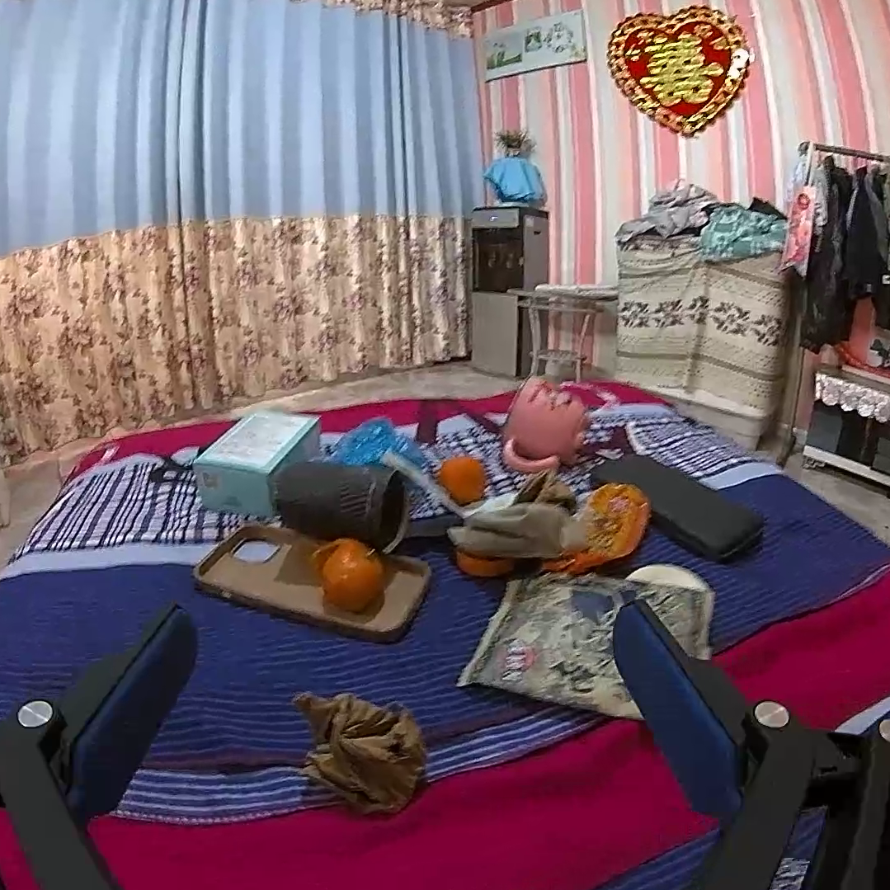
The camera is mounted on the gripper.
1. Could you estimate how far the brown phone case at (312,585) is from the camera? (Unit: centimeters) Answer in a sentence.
Seen from the camera, the brown phone case at (312,585) lies at a depth of 31.8 cm.
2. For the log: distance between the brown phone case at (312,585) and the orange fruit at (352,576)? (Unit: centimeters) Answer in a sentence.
Going straight from the brown phone case at (312,585) to the orange fruit at (352,576) covers 4.0 cm.
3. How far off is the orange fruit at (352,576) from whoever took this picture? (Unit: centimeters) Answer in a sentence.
The orange fruit at (352,576) is at a depth of 29.3 cm.
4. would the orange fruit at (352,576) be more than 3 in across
No
